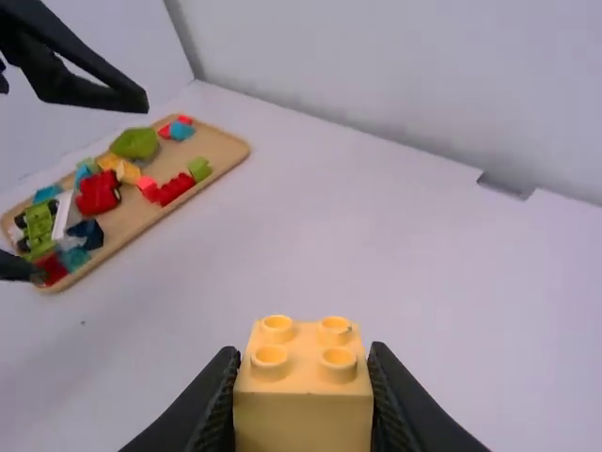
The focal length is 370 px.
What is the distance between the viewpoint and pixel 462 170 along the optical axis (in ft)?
1.654

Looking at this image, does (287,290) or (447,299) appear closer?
(447,299)

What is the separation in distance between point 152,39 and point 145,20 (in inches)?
1.45

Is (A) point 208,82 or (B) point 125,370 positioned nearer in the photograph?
(B) point 125,370

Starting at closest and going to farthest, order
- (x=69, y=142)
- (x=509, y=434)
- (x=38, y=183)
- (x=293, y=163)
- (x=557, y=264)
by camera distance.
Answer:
(x=509, y=434) → (x=557, y=264) → (x=293, y=163) → (x=38, y=183) → (x=69, y=142)

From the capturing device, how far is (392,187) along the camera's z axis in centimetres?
50.4

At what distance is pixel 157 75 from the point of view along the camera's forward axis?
32.35 inches

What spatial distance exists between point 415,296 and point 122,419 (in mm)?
312

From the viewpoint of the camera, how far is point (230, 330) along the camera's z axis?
39.5 centimetres

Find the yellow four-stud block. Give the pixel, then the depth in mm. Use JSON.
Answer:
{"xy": [303, 418], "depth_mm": 83}

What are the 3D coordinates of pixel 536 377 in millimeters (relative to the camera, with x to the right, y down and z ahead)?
(198, 124, 308)

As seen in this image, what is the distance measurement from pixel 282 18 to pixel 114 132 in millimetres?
432

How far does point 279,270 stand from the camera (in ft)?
1.442

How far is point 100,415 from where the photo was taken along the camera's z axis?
356 mm

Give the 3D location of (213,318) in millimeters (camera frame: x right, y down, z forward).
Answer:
(-98, 98, 409)

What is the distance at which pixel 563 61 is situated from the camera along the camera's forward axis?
14.99 inches

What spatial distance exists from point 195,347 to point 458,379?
25.8 centimetres

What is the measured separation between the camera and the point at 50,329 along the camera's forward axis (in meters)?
0.442
